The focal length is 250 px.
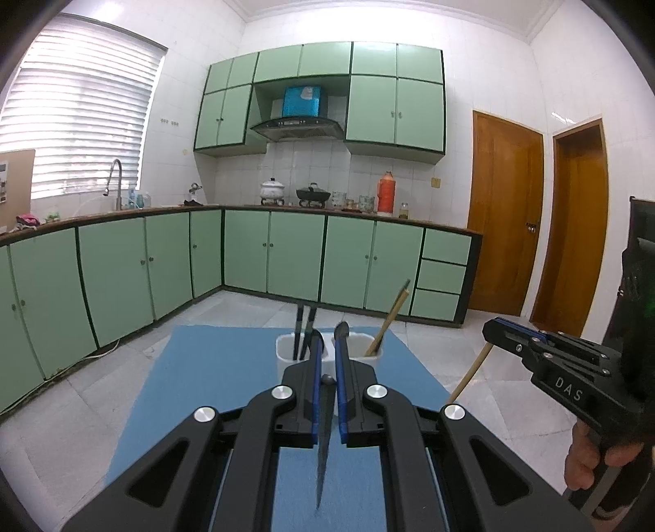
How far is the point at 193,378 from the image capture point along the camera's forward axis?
1.292ft

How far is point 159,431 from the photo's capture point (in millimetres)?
256

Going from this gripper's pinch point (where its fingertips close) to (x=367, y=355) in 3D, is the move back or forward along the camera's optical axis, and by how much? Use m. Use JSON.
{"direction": "forward", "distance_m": 0.215}

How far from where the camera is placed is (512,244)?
204.0 centimetres

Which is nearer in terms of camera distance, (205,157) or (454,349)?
(454,349)

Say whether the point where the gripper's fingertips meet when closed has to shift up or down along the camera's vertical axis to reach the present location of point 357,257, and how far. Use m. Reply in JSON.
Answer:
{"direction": "up", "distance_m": 0.196}

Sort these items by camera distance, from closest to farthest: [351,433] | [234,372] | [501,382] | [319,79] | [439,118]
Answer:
[351,433], [234,372], [501,382], [439,118], [319,79]

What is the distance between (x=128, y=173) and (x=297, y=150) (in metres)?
1.638

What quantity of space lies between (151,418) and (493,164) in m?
2.833

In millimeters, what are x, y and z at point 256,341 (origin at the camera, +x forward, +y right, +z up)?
(557, -169, -147)

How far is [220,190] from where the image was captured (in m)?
2.591

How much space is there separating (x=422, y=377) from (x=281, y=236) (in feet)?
5.617

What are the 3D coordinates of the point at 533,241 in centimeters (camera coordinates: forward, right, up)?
(195.9, 215.7, 39.2)

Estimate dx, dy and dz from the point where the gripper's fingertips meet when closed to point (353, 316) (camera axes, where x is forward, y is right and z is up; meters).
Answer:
(1.844, 0.195, -0.265)

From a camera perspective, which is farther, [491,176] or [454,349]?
[491,176]

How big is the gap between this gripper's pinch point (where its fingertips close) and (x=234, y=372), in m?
0.387

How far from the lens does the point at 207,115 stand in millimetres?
1932

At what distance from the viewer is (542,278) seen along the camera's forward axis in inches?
74.69

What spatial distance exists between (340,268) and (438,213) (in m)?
1.110

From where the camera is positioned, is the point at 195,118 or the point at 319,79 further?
the point at 195,118

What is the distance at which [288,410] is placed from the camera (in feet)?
0.242

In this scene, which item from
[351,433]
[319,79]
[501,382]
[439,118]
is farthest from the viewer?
[319,79]

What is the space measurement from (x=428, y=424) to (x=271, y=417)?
5.0 cm

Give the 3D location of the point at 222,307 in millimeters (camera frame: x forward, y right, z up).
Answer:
(1880, -849, -233)

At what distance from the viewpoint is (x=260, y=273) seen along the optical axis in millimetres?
2124

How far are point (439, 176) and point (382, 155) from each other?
0.576m

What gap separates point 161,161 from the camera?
1.725 m
